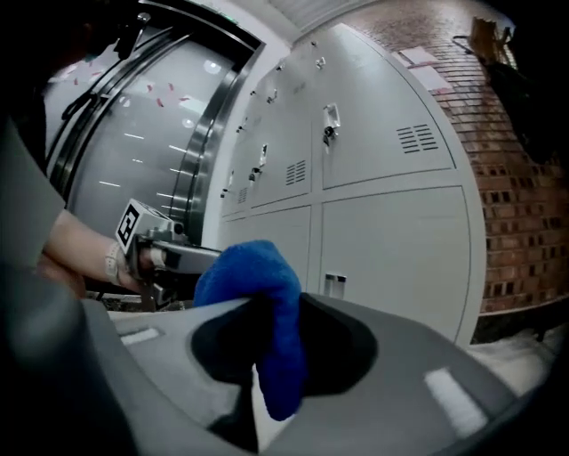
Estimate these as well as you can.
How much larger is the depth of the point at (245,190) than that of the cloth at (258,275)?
46 centimetres
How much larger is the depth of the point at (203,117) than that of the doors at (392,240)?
59 centimetres
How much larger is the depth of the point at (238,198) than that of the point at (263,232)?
17 centimetres
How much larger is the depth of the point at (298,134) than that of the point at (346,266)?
15 centimetres
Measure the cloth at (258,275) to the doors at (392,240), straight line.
22 centimetres
